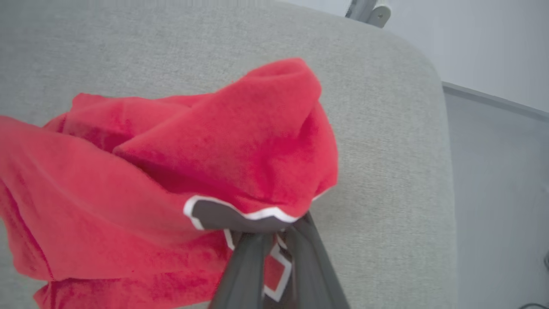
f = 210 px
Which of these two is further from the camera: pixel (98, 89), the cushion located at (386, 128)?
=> The cushion located at (386, 128)
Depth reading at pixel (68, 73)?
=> 7.5 in
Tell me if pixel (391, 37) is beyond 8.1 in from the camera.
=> Yes
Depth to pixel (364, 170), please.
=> 8.4 in
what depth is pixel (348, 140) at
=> 8.6 in
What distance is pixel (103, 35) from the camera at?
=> 8.2 in
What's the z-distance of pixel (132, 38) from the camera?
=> 8.3 in
